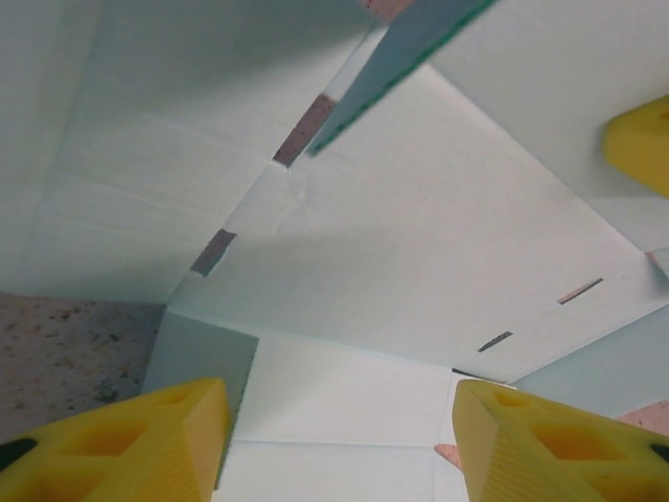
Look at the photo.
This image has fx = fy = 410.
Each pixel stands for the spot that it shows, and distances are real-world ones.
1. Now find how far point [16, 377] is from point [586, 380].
roughly 25.9 cm
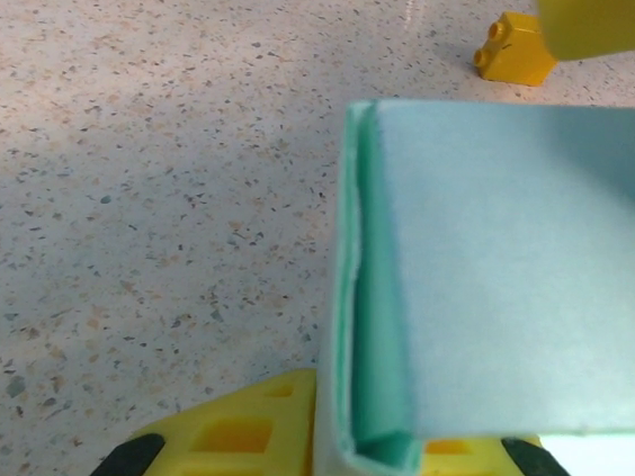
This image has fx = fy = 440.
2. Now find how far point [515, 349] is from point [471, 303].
roughly 0.6 cm
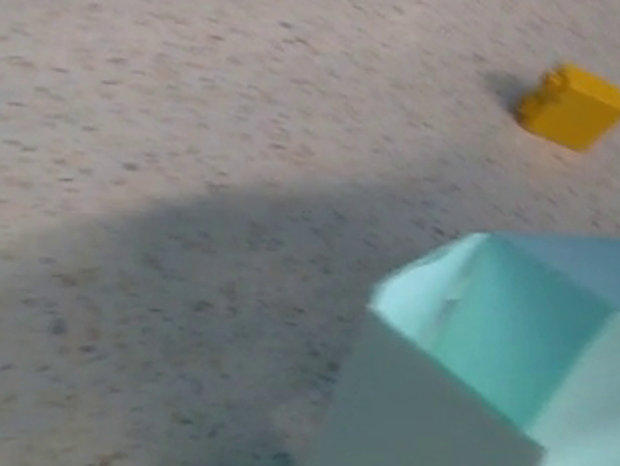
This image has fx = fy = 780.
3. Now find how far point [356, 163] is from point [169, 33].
roughly 8.5 cm
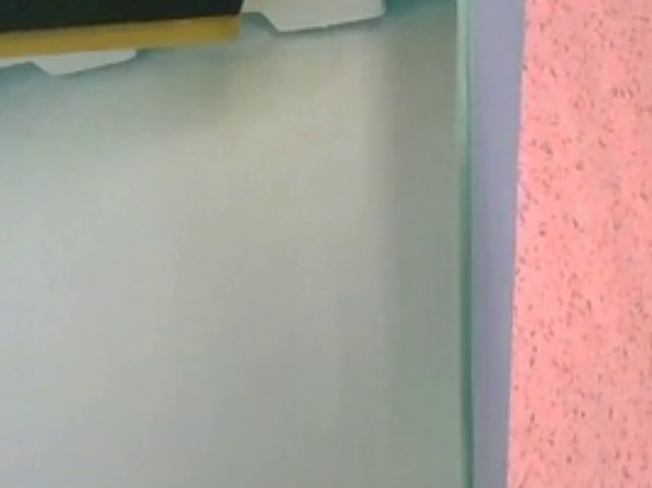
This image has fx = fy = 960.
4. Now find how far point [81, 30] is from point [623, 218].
roughly 27.9 cm
